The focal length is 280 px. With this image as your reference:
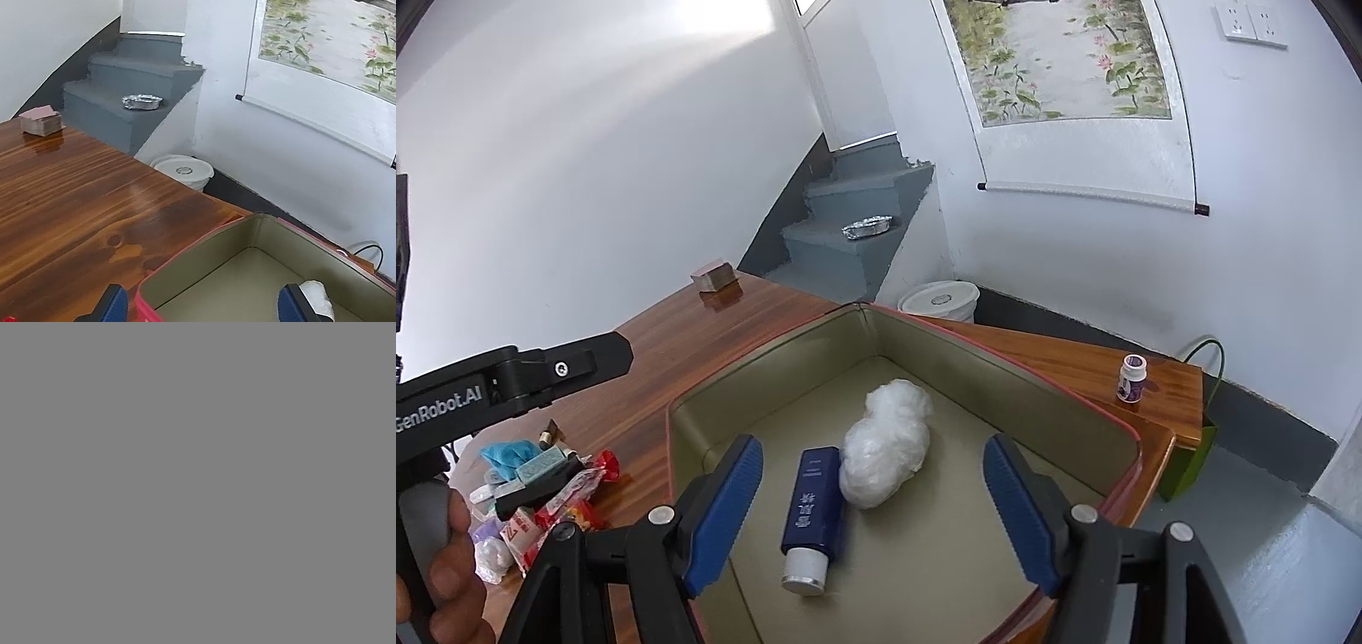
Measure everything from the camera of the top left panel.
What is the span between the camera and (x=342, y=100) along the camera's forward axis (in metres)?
1.00

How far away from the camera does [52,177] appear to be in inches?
17.02

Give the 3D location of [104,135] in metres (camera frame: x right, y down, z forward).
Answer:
(-0.521, -0.155, 1.536)

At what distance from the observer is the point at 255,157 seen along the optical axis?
54.36 inches

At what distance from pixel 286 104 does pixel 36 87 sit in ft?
5.19

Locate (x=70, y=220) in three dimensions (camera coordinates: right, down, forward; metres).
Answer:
(-0.168, 0.073, 0.341)

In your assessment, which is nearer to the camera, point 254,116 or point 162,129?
point 254,116

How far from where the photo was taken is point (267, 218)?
0.993ft

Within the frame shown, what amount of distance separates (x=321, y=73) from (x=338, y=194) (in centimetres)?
50.6

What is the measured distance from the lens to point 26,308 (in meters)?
0.21

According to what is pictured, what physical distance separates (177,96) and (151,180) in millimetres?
1075

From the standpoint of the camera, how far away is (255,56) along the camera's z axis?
1.23 meters

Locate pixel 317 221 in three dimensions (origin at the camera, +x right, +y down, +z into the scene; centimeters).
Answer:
(55.1, 26.2, 120.3)

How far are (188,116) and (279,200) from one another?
666 millimetres

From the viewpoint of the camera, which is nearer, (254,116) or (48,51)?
(254,116)

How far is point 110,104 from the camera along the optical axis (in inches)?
57.00

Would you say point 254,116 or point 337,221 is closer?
point 337,221

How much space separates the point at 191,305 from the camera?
24.5cm

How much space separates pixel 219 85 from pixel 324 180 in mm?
697

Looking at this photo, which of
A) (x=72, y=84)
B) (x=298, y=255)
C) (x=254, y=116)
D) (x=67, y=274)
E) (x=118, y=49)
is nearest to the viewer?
(x=67, y=274)

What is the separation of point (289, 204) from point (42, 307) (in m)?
1.23

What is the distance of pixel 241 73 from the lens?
1.31m

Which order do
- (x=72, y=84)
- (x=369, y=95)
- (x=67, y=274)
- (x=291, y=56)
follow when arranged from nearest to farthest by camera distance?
(x=67, y=274), (x=369, y=95), (x=291, y=56), (x=72, y=84)
